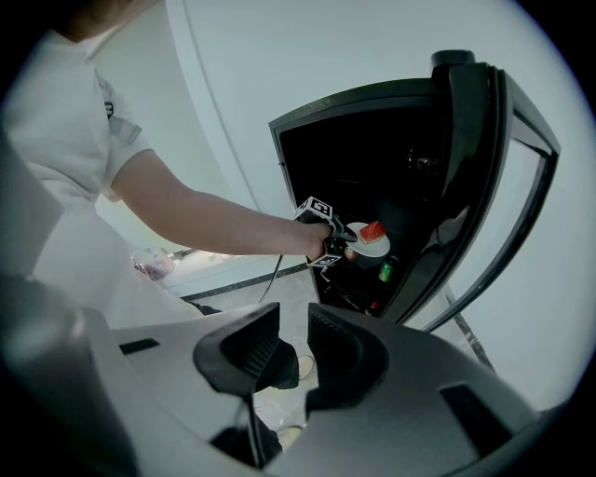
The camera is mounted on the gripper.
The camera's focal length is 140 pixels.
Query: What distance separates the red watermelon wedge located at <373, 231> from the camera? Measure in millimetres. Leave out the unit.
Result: 399
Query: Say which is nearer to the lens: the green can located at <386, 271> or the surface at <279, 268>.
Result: green can located at <386, 271>
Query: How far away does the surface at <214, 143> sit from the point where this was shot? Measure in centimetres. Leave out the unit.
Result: 57.3
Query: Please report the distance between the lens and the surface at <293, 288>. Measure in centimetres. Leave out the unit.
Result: 113.7
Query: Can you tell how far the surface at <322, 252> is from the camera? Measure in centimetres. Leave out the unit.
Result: 29.9
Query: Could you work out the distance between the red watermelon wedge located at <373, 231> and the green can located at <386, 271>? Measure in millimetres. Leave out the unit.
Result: 194
